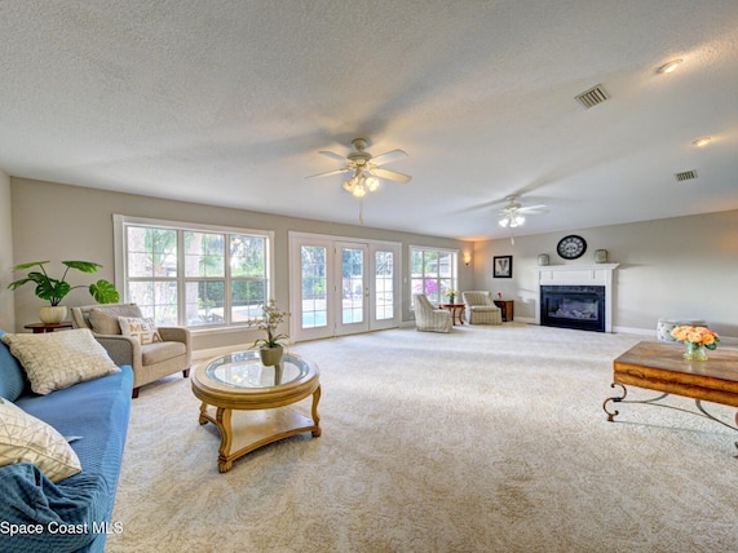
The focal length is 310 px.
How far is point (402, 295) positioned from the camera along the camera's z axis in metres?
7.29

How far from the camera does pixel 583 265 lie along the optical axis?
700cm

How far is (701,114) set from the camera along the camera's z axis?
2.39 metres

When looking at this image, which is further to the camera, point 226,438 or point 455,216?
point 455,216

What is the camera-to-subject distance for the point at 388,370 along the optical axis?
3905 mm

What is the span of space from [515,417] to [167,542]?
2417 millimetres

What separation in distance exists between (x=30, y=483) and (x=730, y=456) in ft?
11.4

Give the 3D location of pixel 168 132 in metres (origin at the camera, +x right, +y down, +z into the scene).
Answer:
(-1.53, -1.10, 2.36)

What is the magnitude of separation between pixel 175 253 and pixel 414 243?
4975 millimetres

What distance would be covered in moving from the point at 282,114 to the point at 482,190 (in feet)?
9.46

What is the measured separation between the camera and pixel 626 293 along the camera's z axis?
658 cm

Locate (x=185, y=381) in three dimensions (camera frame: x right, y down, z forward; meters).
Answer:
(-2.06, 1.18, 3.47)

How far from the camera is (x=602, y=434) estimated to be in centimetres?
234

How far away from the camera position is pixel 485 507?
1613mm

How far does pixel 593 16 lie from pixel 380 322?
5908 mm

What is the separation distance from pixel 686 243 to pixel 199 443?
8114mm

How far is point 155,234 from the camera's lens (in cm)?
418

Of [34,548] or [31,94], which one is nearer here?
[34,548]

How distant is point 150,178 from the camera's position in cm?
339

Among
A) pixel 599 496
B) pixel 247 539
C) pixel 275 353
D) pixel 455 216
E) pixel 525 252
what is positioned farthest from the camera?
pixel 525 252

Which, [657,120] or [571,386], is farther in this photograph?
[571,386]

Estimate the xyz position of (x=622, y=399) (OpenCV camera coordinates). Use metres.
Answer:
(2.12, 1.03, 2.70)

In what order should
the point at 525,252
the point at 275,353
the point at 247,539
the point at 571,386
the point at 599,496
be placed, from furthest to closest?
the point at 525,252 > the point at 571,386 > the point at 275,353 > the point at 599,496 > the point at 247,539
